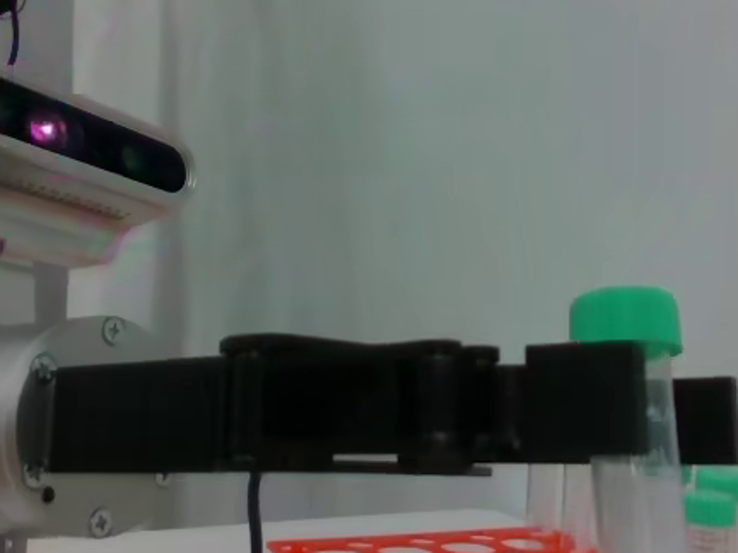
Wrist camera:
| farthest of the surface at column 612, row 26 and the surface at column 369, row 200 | The surface at column 369, row 200 |
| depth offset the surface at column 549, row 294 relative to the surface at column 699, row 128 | 10.6 centimeters |
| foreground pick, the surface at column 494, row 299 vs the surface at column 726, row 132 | The surface at column 726, row 132 |
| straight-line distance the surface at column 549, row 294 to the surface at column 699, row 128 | 17.4 centimeters |
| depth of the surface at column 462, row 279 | 86.4 centimeters |
